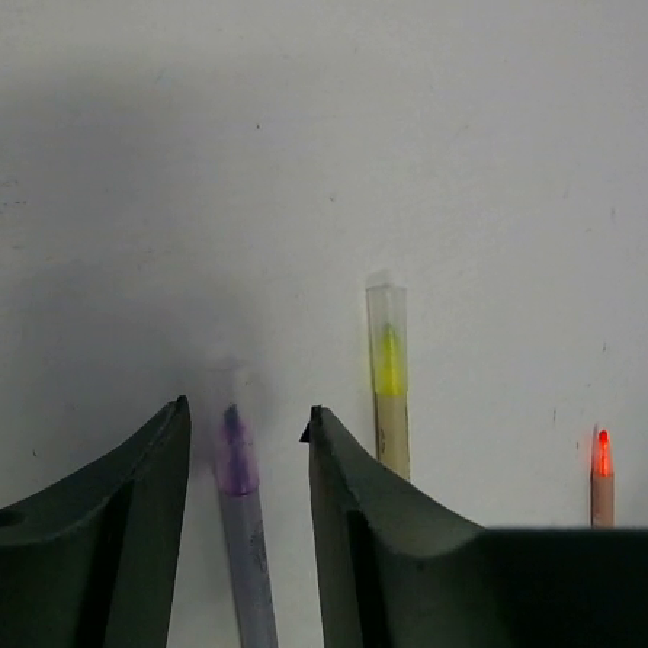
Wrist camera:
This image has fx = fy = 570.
If the photo were rotated 180 degrees, which side of the grey-purple pen located at (244, 564) would the orange-red pen located at (602, 477) be on, right or left?
Left.
Moving a pointer rightward across the image, is the orange-red pen located at (602, 477) reached after the grey-purple pen located at (244, 564)?
Yes.
